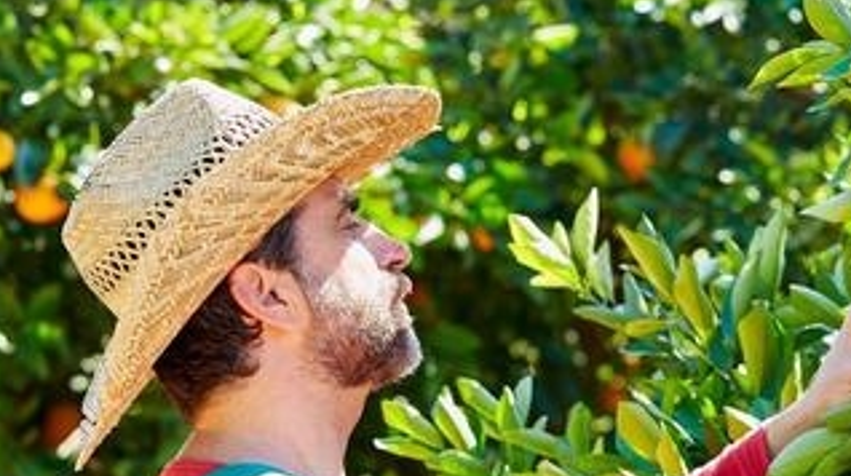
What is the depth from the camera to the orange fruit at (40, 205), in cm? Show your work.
Opposite edges: (12, 202), (67, 202)
Real span across the view ≈ 7.2 cm
Apparent span = 67 - 12 = 55 px
Focal length ≈ 2920 px
Distance from the camera = focal length * real span / apparent span = 2920 * 7.2 / 55 = 382.3 cm
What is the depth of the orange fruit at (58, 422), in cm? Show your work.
Opposite edges: (77, 404), (41, 442)
Real span across the view ≈ 7.7 cm
Apparent span = sqrt((77 - 41)^2 + (442 - 404)^2) = 52 px
Distance from the camera = focal length * real span / apparent span = 2920 * 7.7 / 52 = 432.4 cm
